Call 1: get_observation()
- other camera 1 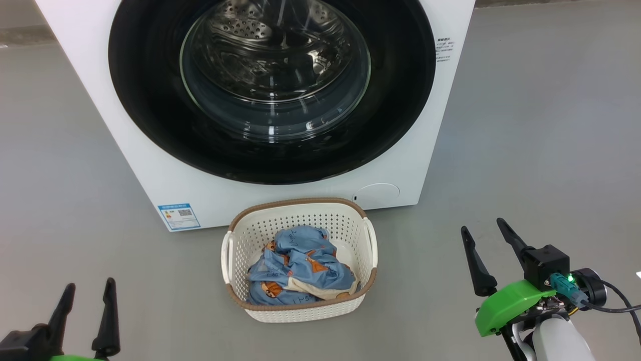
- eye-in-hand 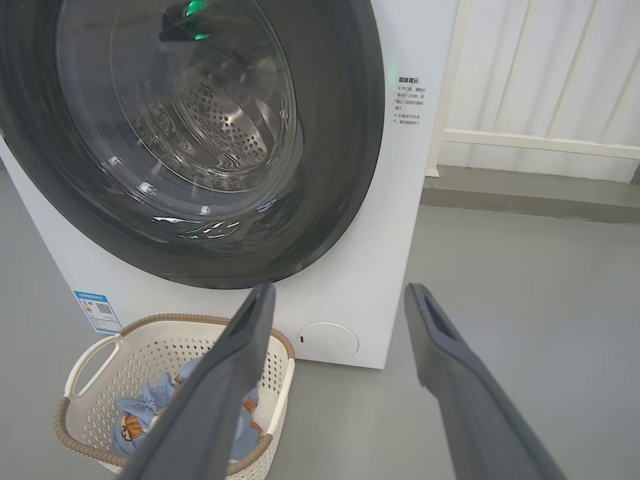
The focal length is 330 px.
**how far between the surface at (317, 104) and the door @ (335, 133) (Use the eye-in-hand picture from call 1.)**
33 mm

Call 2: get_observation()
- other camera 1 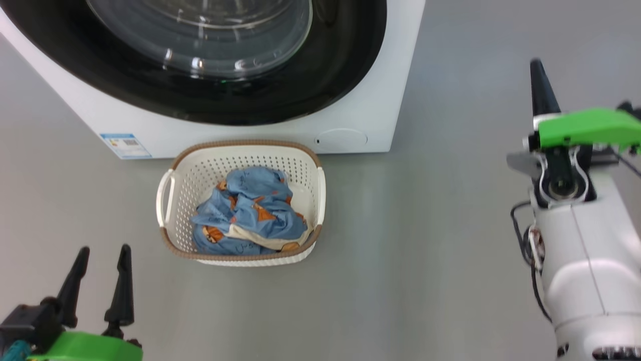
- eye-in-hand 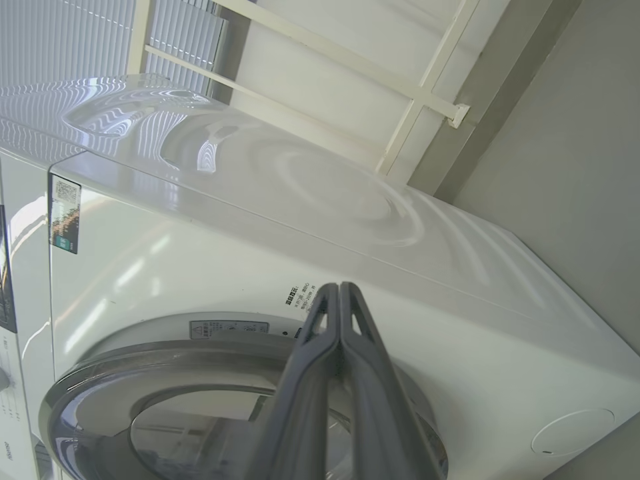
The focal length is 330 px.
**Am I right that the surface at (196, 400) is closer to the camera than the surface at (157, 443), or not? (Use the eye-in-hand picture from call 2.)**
yes

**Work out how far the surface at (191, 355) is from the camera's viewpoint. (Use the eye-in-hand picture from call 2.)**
264 mm

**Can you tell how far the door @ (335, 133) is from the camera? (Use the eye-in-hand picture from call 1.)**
322 mm

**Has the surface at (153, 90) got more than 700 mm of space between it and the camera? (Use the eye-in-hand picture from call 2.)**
no

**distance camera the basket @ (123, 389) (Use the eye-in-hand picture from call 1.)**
484 mm

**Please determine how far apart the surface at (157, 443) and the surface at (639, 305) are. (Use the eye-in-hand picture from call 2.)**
656 mm

